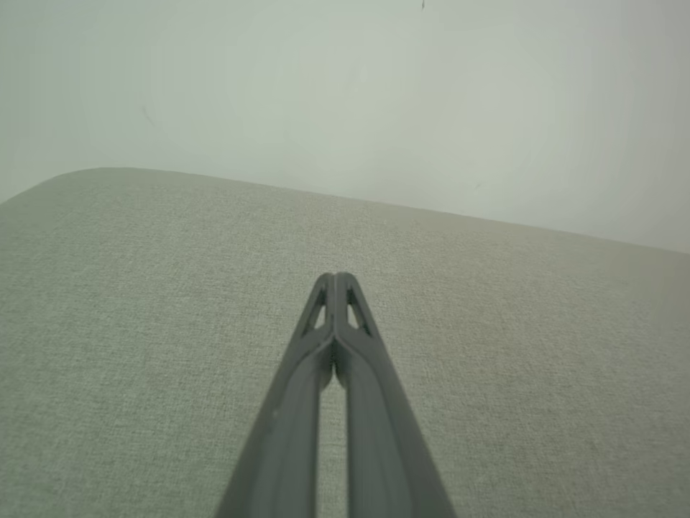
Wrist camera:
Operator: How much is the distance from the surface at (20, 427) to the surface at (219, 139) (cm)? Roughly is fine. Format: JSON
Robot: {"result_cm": 50}
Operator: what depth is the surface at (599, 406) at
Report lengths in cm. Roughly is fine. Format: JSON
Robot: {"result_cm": 23}
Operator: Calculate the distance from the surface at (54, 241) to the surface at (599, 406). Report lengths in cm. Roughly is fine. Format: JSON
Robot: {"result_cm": 42}
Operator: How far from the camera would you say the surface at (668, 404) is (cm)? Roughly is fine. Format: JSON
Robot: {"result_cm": 25}
